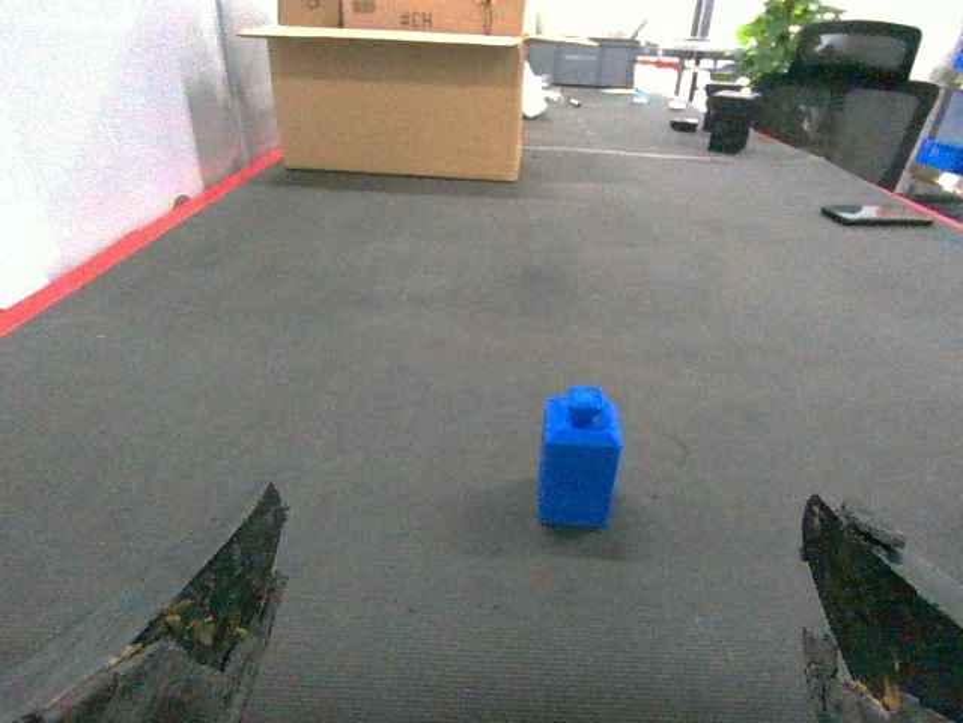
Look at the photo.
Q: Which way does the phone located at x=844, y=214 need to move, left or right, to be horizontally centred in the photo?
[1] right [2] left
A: [2] left
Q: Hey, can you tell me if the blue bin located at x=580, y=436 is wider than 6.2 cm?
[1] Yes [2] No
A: [2] No
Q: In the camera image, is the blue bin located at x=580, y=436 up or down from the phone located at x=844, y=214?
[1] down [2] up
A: [1] down
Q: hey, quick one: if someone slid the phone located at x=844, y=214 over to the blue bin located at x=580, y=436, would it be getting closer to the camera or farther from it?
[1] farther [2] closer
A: [2] closer
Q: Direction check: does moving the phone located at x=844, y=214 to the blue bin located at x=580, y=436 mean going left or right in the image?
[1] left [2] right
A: [1] left
